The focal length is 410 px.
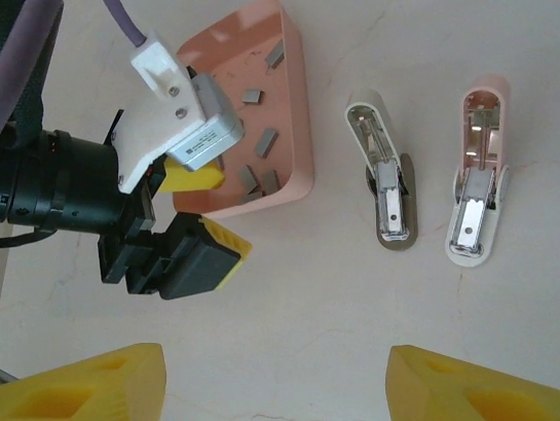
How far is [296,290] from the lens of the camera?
328 mm

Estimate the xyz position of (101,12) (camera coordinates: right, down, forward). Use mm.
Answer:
(-268, -296, 601)

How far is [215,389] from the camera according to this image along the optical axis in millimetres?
354

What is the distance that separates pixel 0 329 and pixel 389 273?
609 millimetres

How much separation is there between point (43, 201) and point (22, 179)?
0.049ft

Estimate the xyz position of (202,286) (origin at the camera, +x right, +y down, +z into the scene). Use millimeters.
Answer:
(-51, 50, 264)

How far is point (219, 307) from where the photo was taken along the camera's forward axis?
368 mm

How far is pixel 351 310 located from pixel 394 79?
179 millimetres

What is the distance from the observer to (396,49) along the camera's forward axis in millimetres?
319

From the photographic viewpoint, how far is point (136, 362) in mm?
78

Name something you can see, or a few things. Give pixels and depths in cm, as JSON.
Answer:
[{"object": "pink stapler", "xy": [478, 183], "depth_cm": 24.8}, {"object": "shallow pink tray", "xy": [300, 116], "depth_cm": 33.6}, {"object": "olive-based stapler", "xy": [387, 193], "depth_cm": 28.0}, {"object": "pale worktop", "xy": [355, 323], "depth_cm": 29.5}]

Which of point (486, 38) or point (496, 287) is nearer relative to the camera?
point (496, 287)

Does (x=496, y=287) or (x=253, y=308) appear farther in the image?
(x=253, y=308)

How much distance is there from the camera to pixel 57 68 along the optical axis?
650mm

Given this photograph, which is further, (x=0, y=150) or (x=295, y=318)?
(x=295, y=318)

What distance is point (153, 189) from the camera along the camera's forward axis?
0.824 feet

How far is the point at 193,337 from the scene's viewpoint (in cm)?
37.9

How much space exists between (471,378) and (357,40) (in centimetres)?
31.9
